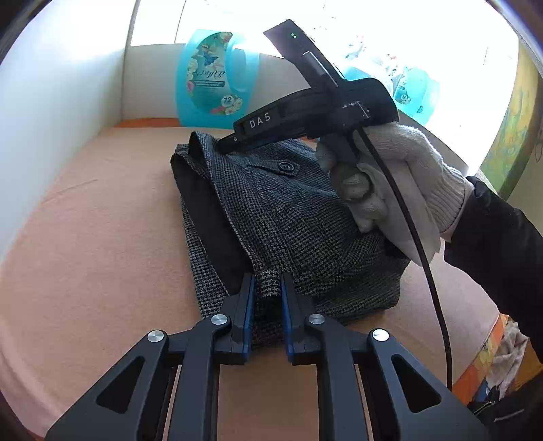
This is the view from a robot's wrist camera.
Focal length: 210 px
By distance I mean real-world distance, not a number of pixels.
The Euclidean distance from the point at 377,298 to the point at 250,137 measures 0.167 meters.
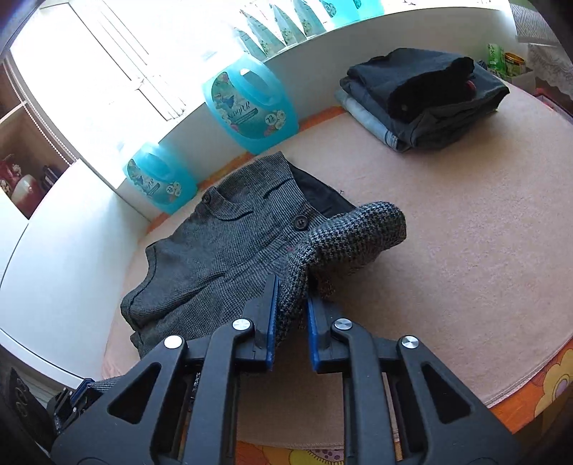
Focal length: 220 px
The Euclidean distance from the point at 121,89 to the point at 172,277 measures 1.064 meters.
